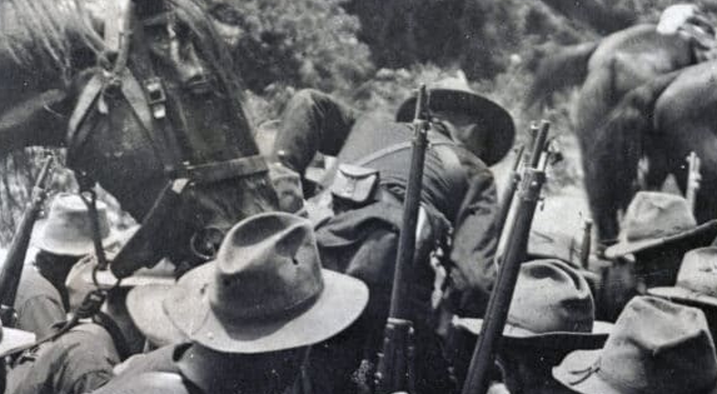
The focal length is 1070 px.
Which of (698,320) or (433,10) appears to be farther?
(433,10)

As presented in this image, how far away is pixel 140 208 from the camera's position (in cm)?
353

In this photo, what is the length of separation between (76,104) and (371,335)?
1.41m

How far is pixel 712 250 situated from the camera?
160 inches

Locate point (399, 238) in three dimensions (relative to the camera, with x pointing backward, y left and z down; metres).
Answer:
(-3.74, -0.13, 0.14)

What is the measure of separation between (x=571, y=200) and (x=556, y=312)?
8.31m

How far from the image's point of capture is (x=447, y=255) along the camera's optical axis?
466cm

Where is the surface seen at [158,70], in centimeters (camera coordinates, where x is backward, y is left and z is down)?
(-339, 64, -41)

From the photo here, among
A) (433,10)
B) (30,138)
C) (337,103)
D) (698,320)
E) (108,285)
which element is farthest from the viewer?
(433,10)

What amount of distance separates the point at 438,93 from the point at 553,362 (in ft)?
8.15

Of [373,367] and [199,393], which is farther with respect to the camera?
[373,367]

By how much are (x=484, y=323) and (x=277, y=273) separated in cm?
62

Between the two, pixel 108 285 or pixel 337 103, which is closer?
pixel 108 285

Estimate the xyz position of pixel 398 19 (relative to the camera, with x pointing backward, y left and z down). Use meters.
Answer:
(-7.38, -0.25, -1.20)

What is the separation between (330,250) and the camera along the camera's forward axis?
420cm

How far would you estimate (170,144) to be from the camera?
3.41 meters

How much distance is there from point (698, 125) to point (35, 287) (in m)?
5.60

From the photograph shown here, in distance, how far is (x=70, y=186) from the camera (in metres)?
5.10

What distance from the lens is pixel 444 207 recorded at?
4.69m

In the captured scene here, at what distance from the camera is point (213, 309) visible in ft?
9.07

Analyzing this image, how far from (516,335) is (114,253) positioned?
1631 mm

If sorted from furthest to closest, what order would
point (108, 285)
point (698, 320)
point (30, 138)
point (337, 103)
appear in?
1. point (337, 103)
2. point (108, 285)
3. point (30, 138)
4. point (698, 320)

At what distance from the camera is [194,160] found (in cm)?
343
